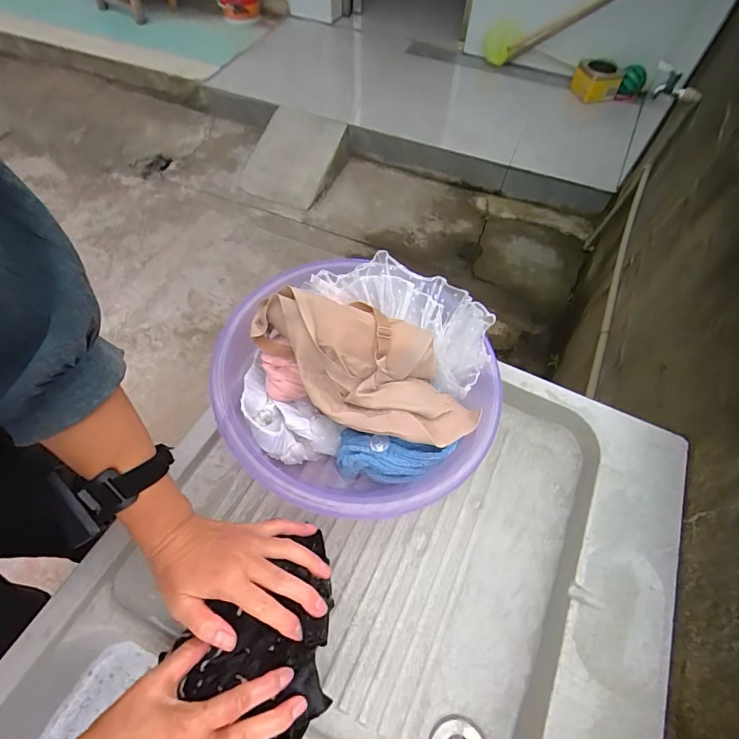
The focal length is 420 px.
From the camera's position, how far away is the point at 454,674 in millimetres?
441

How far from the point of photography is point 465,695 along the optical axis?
0.434 metres

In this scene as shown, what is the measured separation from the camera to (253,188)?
5.856 feet

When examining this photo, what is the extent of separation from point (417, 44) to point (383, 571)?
1915mm

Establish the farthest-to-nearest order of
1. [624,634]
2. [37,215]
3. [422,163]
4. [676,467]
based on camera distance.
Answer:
[422,163] → [676,467] → [624,634] → [37,215]

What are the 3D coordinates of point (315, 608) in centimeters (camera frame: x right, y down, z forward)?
(-4.7, 20.8, 36.6)

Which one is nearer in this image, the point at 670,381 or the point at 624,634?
the point at 624,634

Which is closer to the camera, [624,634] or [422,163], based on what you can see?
[624,634]

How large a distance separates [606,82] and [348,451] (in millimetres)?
2190

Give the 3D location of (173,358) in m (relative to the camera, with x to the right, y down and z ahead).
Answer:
(-0.683, -0.039, 1.460)

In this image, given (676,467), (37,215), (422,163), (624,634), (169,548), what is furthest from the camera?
(422,163)

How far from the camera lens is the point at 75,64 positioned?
1.957m

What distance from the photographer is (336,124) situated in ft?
5.471

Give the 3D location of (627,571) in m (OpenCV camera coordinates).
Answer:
(0.279, 0.218, 0.453)

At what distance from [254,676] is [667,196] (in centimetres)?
139.2

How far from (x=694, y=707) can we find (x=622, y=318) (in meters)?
0.829

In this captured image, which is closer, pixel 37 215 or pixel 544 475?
pixel 37 215

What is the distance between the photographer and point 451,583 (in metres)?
0.482

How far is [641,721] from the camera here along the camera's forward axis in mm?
381

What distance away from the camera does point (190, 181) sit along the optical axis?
1.797 metres

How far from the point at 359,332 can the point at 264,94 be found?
69.28 inches

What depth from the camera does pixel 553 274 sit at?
1.612m

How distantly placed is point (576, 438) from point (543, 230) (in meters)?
1.430
